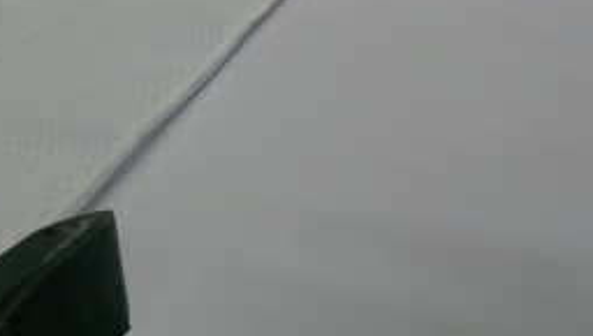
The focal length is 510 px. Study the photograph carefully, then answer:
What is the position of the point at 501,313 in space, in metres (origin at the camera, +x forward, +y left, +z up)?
(0.147, -0.063, -0.045)

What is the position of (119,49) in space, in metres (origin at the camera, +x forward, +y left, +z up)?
(0.330, 0.108, 0.072)

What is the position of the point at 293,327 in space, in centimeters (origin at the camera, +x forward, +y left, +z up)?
(16.0, 0.1, -5.2)

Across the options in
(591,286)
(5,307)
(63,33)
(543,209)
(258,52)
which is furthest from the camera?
(63,33)

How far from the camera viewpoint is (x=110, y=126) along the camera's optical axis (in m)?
0.267

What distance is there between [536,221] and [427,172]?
47 millimetres

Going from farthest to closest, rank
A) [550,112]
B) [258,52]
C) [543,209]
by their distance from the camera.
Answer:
1. [258,52]
2. [550,112]
3. [543,209]

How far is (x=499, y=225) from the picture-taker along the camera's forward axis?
173 mm

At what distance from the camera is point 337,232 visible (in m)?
0.186

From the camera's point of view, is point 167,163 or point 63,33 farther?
point 63,33

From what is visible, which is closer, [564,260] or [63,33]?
[564,260]

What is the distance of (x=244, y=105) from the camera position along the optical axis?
0.262 m

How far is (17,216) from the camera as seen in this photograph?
0.226m

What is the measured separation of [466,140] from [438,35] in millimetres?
91

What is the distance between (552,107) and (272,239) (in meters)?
0.135

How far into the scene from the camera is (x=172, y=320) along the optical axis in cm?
17.2

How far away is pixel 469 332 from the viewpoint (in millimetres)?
145

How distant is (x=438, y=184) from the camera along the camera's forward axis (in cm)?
19.4

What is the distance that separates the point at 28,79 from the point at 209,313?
0.730ft

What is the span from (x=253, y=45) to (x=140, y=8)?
0.113 metres

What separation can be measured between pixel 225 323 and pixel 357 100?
0.420 ft

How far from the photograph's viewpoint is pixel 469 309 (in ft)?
0.494

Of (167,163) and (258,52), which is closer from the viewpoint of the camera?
(167,163)
